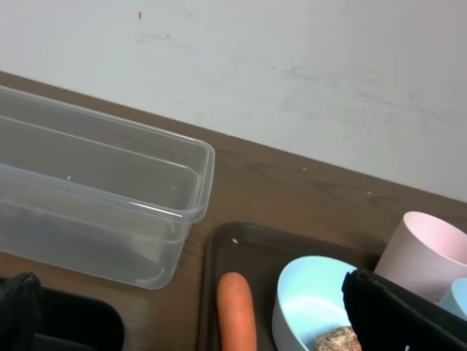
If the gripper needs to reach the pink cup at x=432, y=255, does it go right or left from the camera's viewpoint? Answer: right
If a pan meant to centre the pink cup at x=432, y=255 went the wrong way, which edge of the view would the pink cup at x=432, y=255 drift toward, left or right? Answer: right
